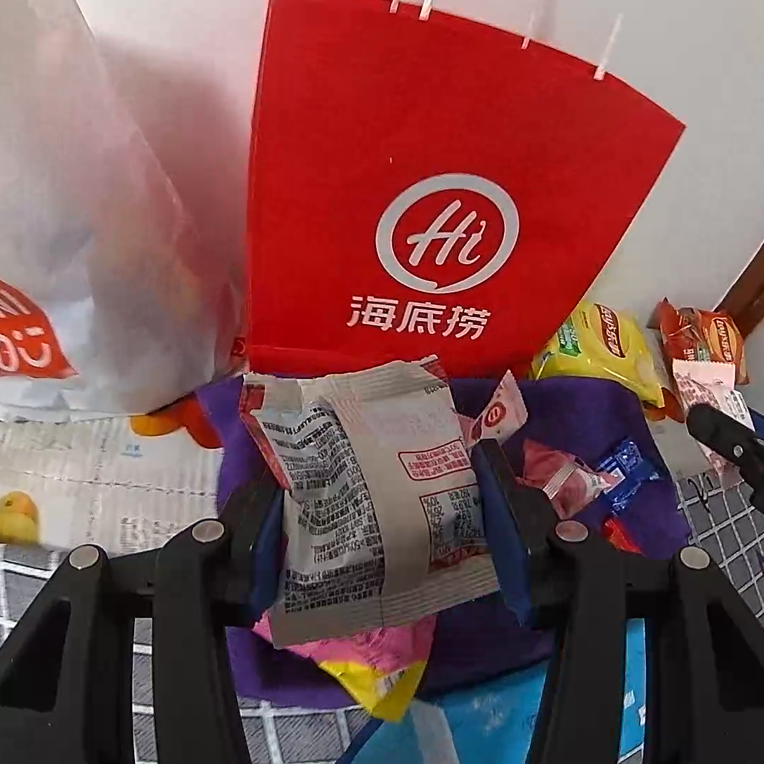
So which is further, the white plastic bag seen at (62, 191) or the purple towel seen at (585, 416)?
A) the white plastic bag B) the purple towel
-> B) the purple towel
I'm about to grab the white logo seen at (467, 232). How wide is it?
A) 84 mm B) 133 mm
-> A) 84 mm
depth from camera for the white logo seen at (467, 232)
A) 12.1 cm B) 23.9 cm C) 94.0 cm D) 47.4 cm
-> B) 23.9 cm
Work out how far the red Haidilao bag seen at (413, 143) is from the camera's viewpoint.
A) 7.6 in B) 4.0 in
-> A) 7.6 in
